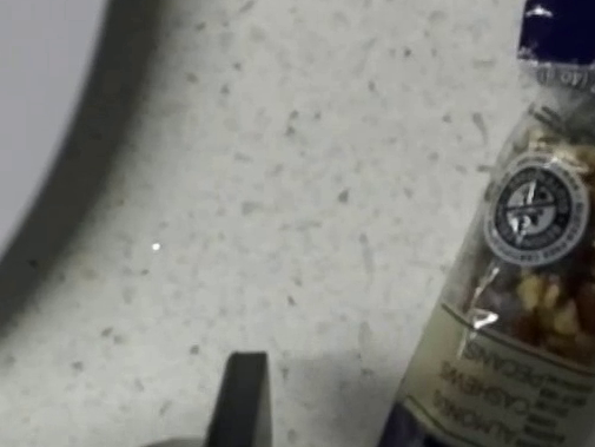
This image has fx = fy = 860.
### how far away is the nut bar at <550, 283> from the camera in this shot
~15.4cm

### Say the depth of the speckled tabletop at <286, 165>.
~17.3cm

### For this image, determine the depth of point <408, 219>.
~17.3cm

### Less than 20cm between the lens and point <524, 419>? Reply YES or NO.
YES

